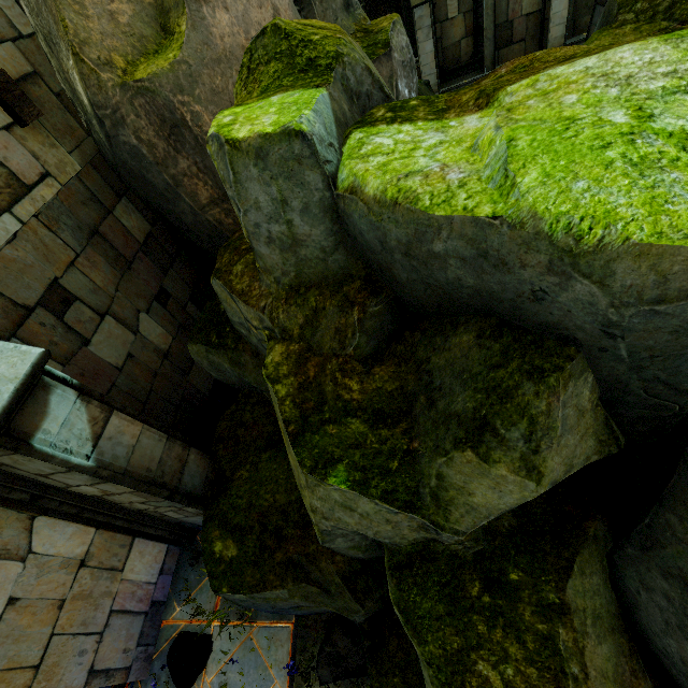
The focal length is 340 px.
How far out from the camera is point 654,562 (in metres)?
2.05

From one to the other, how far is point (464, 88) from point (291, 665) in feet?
20.1

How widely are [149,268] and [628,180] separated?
634 centimetres

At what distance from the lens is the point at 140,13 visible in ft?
11.6

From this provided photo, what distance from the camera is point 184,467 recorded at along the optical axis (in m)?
4.13

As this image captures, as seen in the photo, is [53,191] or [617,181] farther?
[53,191]

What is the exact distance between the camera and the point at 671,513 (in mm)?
1955

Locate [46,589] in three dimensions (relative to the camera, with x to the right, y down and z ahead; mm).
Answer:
(-3134, 2590, 3627)

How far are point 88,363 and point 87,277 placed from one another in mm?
1205

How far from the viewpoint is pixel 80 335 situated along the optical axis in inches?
176

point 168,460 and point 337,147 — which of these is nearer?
point 337,147

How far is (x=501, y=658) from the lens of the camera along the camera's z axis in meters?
2.06

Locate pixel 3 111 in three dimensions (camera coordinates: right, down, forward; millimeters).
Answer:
(-4091, -2799, 4137)

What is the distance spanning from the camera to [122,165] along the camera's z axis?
4.16 m

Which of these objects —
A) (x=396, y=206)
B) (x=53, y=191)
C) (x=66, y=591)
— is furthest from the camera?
(x=53, y=191)

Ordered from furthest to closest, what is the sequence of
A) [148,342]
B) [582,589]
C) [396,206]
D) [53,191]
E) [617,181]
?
[148,342], [53,191], [582,589], [396,206], [617,181]

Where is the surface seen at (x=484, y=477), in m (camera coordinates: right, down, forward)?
(0.81, 0.77, 1.99)

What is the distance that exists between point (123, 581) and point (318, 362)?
4.19m

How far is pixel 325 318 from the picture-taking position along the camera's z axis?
282cm

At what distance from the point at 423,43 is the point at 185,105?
18895mm

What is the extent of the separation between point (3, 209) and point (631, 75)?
581cm

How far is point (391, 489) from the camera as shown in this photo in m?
2.37

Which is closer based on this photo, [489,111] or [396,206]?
[396,206]
